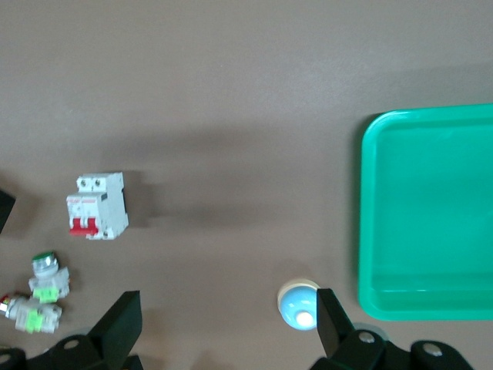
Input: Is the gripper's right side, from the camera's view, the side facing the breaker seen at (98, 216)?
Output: No
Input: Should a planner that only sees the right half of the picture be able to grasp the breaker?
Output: No
